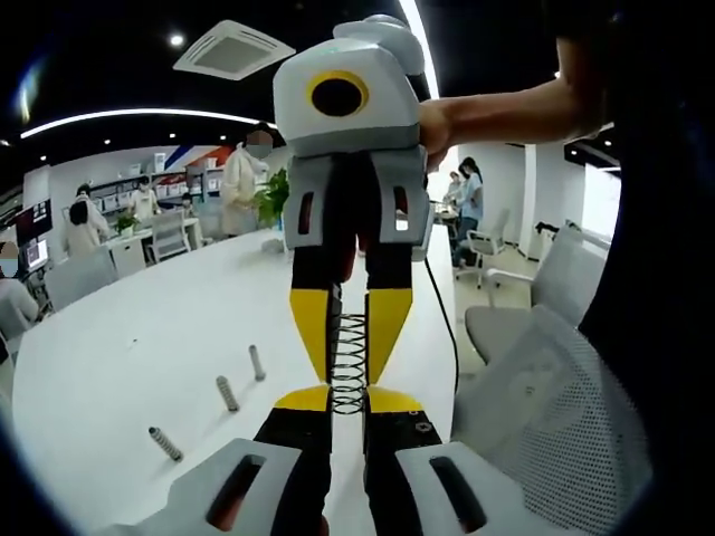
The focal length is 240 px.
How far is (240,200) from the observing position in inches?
54.61

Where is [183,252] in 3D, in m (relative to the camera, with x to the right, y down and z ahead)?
(-2.118, -0.321, 2.431)

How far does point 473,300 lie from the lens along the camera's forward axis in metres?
2.316

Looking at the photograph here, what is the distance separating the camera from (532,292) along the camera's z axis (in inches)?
36.70

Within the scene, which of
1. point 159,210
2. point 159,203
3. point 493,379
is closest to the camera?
point 493,379

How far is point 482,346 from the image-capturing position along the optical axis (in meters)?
0.786

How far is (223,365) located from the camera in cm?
32.2

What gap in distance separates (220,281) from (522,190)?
5.831 m

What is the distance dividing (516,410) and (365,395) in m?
0.210

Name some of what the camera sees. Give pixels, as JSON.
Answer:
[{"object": "spring", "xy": [351, 360]}]

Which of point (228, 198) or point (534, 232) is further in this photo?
point (534, 232)

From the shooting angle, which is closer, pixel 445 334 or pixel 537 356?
pixel 537 356

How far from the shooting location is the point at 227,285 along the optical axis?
625mm

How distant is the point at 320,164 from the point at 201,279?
2.364 feet

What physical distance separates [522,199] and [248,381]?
19.310 feet

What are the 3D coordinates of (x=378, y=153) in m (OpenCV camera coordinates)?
(0.015, -0.069, 0.118)

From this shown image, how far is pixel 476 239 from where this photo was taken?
2468mm

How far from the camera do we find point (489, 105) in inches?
5.65
